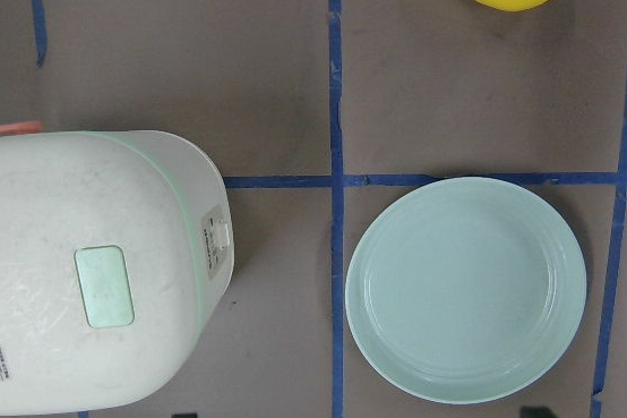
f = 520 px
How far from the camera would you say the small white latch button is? About 378mm
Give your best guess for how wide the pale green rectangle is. About 26mm
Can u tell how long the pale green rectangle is About 45mm
